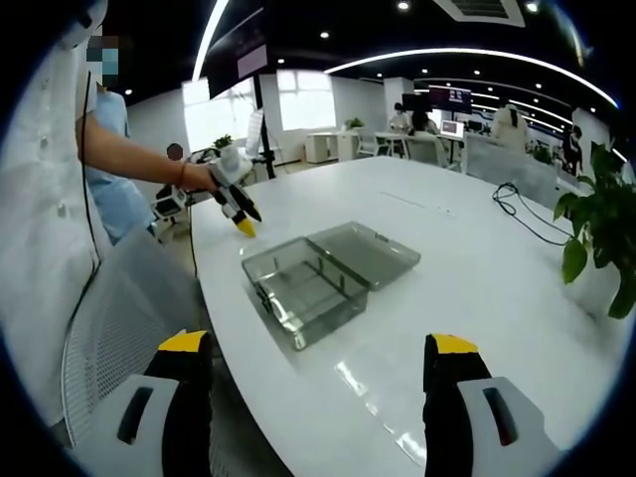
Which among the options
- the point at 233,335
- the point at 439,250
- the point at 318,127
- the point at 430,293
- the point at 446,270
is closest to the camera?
the point at 233,335

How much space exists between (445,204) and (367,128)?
362.9 cm

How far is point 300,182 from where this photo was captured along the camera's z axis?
82.7cm

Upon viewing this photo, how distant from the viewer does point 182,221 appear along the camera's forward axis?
2428 millimetres

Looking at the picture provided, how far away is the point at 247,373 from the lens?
0.198 m

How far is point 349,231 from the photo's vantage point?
40.3 centimetres

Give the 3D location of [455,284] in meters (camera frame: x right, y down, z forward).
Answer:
(0.218, 0.067, 0.280)

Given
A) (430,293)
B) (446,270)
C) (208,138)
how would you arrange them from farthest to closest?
(208,138) → (446,270) → (430,293)

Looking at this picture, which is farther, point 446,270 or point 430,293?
point 446,270

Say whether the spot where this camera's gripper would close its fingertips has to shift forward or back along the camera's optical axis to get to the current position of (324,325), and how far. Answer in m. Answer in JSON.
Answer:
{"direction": "forward", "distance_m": 0.098}

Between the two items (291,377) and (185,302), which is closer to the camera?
(291,377)

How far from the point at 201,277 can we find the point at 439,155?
210.3cm

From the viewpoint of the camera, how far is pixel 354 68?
4264 millimetres

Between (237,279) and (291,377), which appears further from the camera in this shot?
(237,279)

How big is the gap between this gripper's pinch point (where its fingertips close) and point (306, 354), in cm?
11.7

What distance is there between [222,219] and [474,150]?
1.858 m

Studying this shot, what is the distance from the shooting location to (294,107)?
4535 mm

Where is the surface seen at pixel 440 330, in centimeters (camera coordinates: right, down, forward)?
(15.6, 11.2, 22.0)

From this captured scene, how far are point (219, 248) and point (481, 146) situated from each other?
1877 mm

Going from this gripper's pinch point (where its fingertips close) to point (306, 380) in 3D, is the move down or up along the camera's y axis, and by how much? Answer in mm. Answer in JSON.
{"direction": "down", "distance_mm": 85}

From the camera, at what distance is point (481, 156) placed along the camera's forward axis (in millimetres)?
1232

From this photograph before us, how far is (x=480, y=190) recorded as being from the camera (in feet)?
2.174

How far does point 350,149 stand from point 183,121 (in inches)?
148.48

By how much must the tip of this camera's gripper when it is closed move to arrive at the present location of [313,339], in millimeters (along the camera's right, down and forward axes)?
(-10, 51, 101)

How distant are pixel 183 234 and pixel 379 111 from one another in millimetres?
6514

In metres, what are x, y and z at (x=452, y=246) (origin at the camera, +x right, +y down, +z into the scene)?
(0.271, 0.008, 0.365)

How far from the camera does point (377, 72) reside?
4315 millimetres
